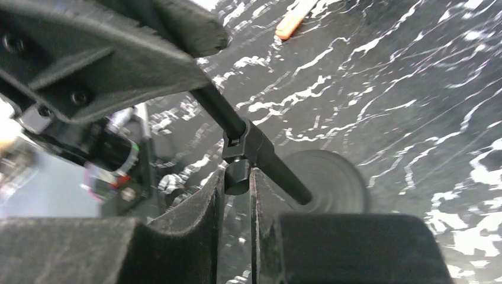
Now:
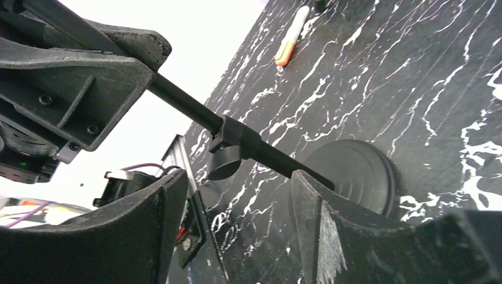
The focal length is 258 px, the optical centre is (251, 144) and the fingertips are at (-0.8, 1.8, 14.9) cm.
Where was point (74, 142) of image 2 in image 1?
[48, 108]
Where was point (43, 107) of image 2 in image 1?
[10, 55]
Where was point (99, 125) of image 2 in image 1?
[90, 94]
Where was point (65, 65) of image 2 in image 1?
[73, 26]
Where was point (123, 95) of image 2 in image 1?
[147, 83]
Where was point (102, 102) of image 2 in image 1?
[109, 75]
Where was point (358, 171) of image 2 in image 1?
[339, 193]
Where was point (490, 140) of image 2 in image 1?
[456, 213]
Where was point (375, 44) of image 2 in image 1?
[386, 66]
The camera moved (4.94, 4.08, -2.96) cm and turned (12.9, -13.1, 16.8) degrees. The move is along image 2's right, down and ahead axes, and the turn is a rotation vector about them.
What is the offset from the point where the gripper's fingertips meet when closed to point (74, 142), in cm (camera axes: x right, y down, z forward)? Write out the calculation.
In image 1: (48, 108)
Lens distortion: small
Without the rotation = (48, 108) rotated by (-12.9, 13.1, -16.8) degrees = (134, 212)
Shift in y = 212 - 142 = 70 px
Pixels from centre = 212 - 144 = 68 px
Depth = (focal length * move down - pixels from centre * move ahead) / shift = (258 * 4.08 - 68 * (-2.96)) / 70 = (1052.64 - (-201.28)) / 70 = 1253.92 / 70 = 17.9 cm
Right of the camera = (x - centre x) * depth / focal length = (74 - 251) * 17.9 / 258 = -12.3 cm
Down from the camera = (y - centre y) * depth / focal length = (142 - 144) * 17.9 / 258 = -0.1 cm
Offset = (right, down, depth) - fingertips = (-12.3, -0.1, 17.9) - (-0.8, 1.8, 14.9) = (-11.5, -1.9, 3.0) cm
If I closed now, would that point be between the fingertips? no
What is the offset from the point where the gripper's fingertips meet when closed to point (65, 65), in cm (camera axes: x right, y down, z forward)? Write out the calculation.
In image 1: (73, 26)
Lens distortion: small
Without the rotation = (73, 26) rotated by (-12.9, 13.1, -16.8) degrees = (141, 138)
Shift in x = 141 - 65 = 76 px
Pixels from centre = 141 - 251 = -110 px
Depth = (focal length * move right - pixels from centre * move ahead) / shift = (258 * 4.94 - (-110) * (-2.96)) / 76 = (1274.52 - 325.6) / 76 = 948.92 / 76 = 12.5 cm
Right of the camera: about -9.2 cm
Down from the camera: about -3.9 cm
Offset = (right, down, depth) - fingertips = (-9.2, -3.9, 12.5) - (-0.8, 1.8, 14.9) = (-8.4, -5.7, -2.4) cm
If I closed now, would that point be between the fingertips? no
